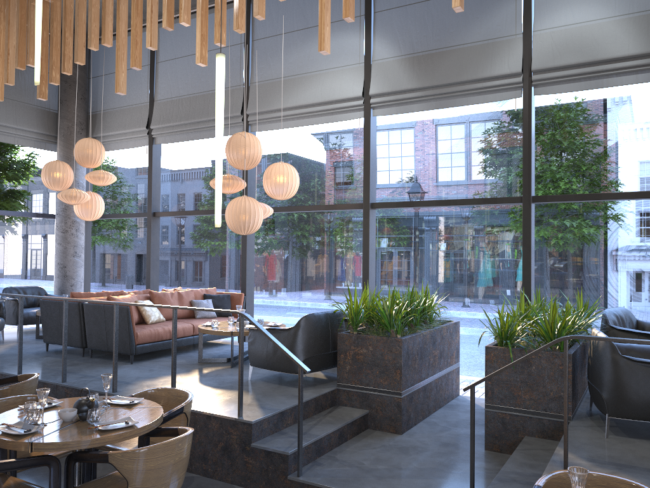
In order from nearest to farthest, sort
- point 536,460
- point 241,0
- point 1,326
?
point 536,460 → point 241,0 → point 1,326

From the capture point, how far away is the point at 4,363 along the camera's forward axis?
21.9 feet

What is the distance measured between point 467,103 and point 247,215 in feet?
9.91

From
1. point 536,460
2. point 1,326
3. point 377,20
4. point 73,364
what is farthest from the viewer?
point 1,326

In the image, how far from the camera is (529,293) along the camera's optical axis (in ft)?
21.3

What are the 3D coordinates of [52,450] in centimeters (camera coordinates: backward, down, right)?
(-326, 119, -158)

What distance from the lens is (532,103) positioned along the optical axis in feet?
21.5

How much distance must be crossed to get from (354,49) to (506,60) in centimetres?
211

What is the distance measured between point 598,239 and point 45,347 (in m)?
7.26

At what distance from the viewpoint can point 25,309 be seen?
928 centimetres

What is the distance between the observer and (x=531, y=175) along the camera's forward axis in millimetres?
6500

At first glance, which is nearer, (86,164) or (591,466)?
(591,466)

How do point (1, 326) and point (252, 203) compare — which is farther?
point (1, 326)

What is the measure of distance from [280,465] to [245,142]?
157 inches

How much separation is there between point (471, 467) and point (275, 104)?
6.08 metres

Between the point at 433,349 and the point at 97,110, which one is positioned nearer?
the point at 433,349

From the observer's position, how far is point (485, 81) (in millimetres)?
6794

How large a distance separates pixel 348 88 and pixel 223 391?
4.43 m

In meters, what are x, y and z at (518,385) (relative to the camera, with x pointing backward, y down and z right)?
(-4.77, 1.20, 1.64)

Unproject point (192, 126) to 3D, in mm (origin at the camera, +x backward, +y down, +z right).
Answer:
(-9166, -1917, -2155)

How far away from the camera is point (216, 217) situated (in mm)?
3294

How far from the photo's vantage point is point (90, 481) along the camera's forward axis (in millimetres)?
3491

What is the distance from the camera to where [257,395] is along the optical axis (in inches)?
207
